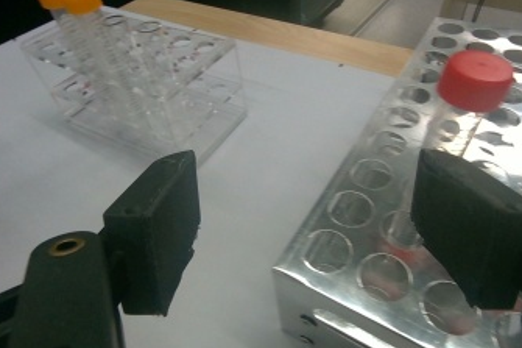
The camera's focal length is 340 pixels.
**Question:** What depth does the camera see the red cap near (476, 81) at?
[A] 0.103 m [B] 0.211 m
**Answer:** A

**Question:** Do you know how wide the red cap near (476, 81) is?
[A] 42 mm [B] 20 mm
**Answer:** B

